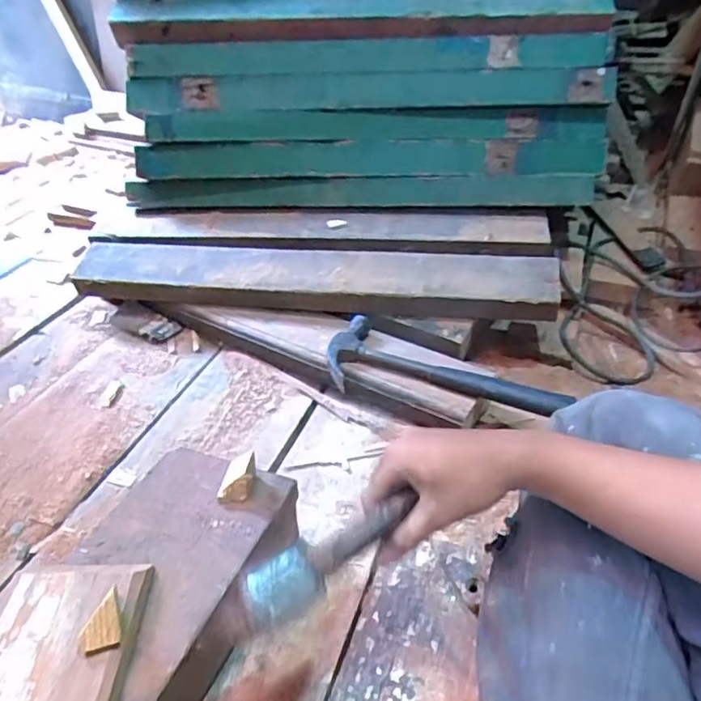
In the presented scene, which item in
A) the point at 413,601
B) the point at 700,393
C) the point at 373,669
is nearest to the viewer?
the point at 373,669

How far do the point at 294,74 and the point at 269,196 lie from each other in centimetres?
20.0

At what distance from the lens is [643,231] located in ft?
3.565

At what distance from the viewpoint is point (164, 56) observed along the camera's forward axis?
0.966 m

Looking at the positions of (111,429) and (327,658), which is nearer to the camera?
(327,658)

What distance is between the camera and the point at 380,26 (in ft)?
3.045

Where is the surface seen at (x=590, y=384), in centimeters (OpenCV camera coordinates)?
(34.5, 4.8, 83.5)

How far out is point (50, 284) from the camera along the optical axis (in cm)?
109.5

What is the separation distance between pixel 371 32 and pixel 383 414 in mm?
615

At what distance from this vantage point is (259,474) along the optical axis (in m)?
0.591

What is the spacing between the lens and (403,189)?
95.2cm

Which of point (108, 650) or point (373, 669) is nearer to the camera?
point (108, 650)

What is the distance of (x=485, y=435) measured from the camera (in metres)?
0.413

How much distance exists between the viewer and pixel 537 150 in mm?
921

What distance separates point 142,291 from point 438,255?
0.480 meters

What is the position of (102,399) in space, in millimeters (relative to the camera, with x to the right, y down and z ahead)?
(-352, 69, 824)

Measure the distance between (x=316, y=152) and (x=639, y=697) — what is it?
2.797ft

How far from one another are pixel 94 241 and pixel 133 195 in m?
0.108

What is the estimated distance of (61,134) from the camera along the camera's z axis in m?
1.736

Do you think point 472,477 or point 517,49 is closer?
point 472,477

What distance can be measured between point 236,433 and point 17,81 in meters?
1.775

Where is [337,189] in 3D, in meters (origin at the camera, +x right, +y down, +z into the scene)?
(-0.022, -0.271, 0.976)

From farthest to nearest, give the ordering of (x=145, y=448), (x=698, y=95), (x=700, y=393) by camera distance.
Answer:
(x=698, y=95)
(x=700, y=393)
(x=145, y=448)
